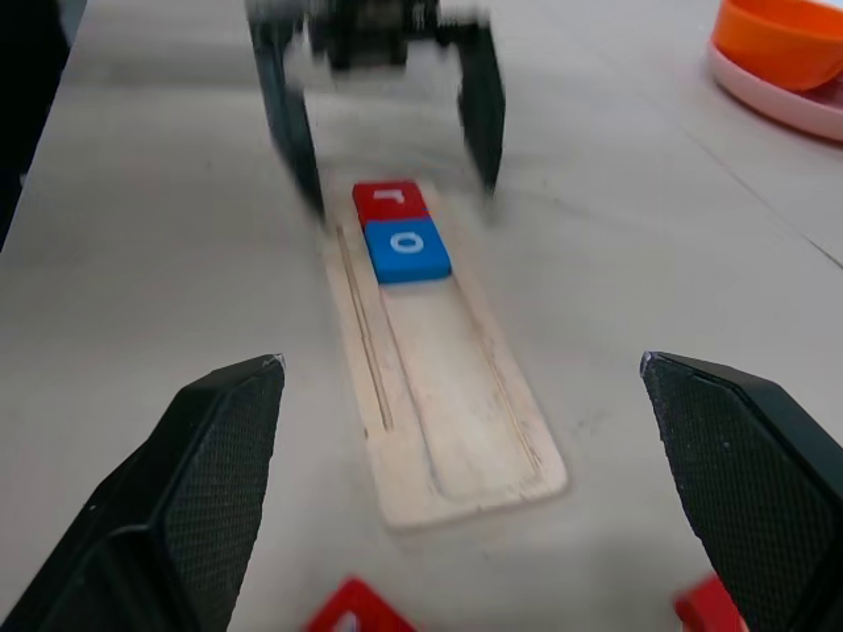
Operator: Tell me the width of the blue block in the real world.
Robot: 1.2 inches
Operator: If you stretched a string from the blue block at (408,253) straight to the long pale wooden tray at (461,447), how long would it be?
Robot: 3.4 inches
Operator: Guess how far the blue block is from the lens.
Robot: 8.5 inches
